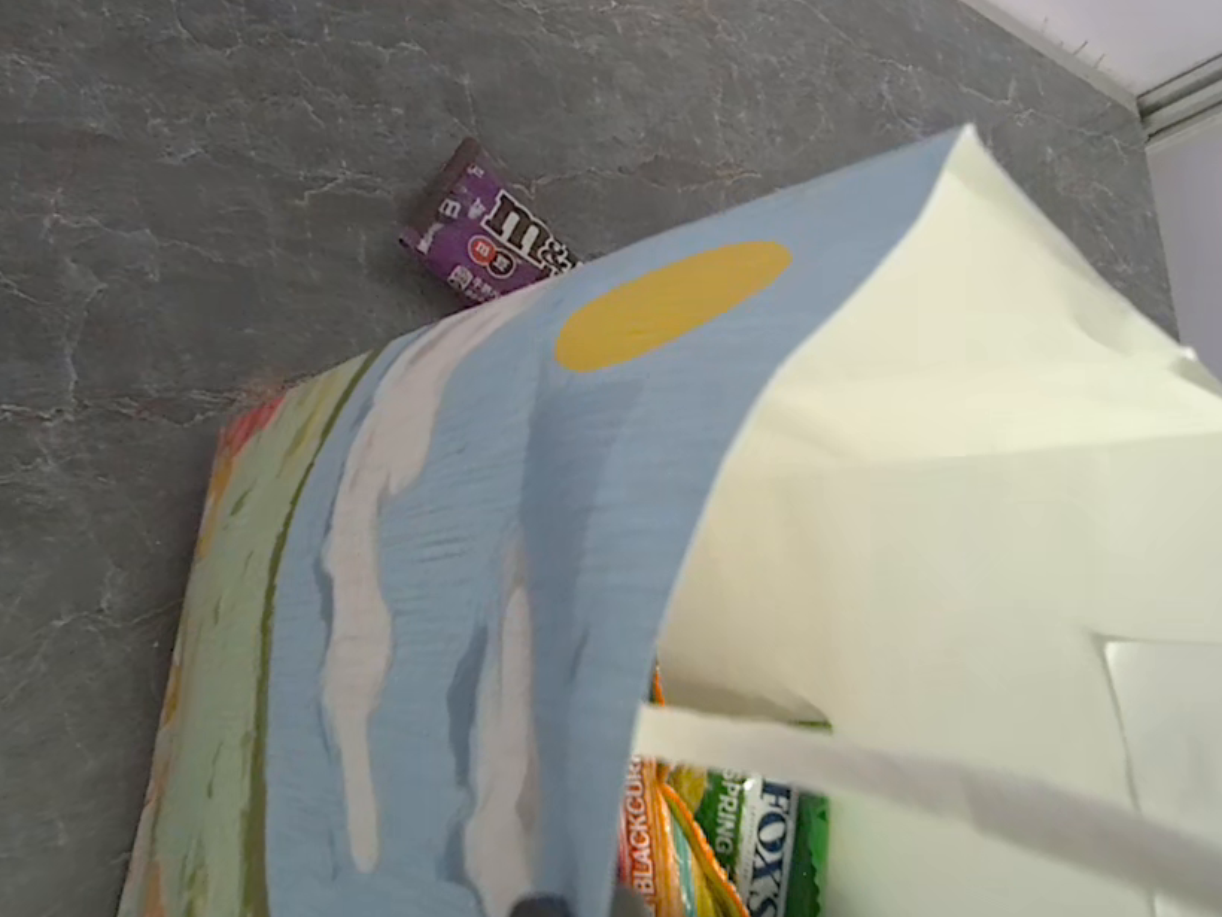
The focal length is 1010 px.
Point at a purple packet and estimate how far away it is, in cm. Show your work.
Position in the image: (471, 231)
Endpoints: (432, 273), (522, 198)
Apparent size = √((522 − 432)² + (273 − 198)²) = 117 px
True size ≈ 4.7 cm
Depth = focal length × true size ÷ apparent size = 1010 × 4.7 ÷ 117 = 40.6 cm
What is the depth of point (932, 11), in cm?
66.8
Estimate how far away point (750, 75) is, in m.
0.544
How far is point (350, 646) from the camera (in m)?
0.138
